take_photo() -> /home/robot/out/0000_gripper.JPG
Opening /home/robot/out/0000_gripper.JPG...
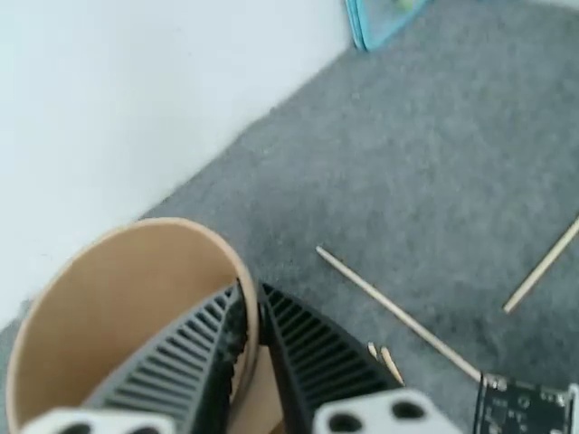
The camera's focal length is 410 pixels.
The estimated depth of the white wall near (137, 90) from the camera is 39.1 centimetres.
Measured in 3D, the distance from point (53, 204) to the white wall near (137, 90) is 13.7 centimetres.
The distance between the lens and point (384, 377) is 8.2 centimetres.
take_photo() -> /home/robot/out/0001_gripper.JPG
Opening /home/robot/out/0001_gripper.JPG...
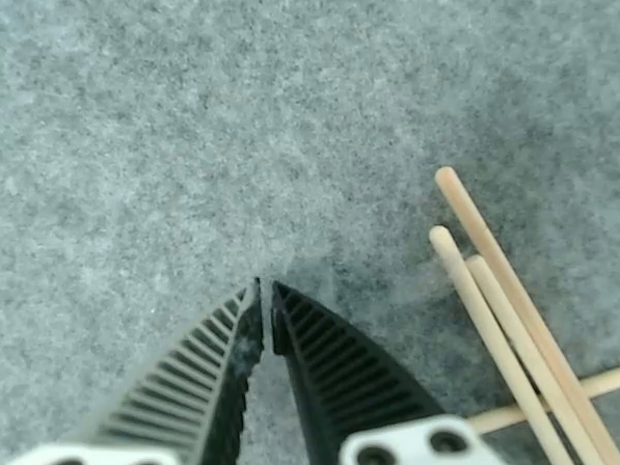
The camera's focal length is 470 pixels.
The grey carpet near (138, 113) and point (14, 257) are 5.2 centimetres apart.
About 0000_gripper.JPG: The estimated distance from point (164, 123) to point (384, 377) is 40.1 centimetres.
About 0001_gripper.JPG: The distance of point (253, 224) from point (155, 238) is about 2.8 centimetres.
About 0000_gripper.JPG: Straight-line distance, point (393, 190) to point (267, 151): 15.0 centimetres.
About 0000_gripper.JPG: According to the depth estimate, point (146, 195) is 46.5 centimetres from the camera.
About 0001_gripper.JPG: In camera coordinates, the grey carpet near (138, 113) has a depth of 13.0 centimetres.
